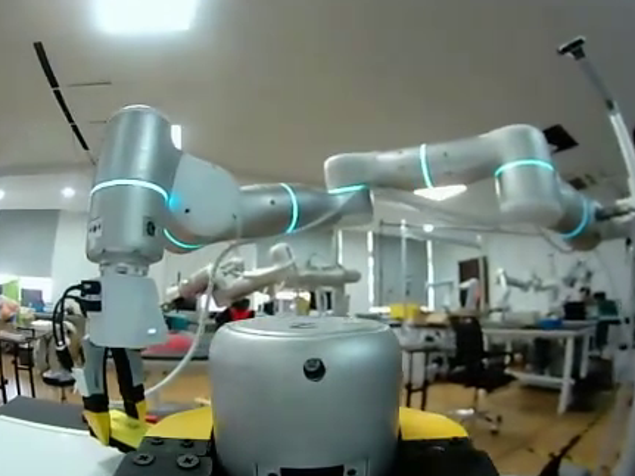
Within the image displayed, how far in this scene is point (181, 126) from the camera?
271.8 centimetres

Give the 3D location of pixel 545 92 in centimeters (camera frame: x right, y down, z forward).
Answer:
(189.9, -130.4, 189.4)

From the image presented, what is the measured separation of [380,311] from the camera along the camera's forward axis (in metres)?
4.932

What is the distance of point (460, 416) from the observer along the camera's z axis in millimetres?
2080

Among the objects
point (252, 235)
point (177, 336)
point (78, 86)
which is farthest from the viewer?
point (78, 86)

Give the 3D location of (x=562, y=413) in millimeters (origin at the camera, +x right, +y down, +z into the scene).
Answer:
(2191, 1446, 1781)

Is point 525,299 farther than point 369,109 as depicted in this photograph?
Yes

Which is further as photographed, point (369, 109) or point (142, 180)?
point (369, 109)

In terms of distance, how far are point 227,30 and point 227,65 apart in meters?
0.367

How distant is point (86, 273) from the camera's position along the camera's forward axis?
12.276 ft

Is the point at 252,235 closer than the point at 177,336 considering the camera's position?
Yes

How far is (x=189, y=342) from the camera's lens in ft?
4.684

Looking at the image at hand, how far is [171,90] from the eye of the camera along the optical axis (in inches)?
85.63

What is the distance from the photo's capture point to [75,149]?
268.9 centimetres

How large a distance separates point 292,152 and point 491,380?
2.965 metres

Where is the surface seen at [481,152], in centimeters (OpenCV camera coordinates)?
(31.0, -17.2, 52.5)

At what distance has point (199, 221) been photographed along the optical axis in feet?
1.263

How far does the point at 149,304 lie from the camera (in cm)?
29.9

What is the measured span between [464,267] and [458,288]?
1.403 ft

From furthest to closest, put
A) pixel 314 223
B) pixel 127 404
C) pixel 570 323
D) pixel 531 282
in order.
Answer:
pixel 531 282 → pixel 570 323 → pixel 314 223 → pixel 127 404

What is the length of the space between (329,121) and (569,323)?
3.274m

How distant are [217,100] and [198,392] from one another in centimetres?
276.4

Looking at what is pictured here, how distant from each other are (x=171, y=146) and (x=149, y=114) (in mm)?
52
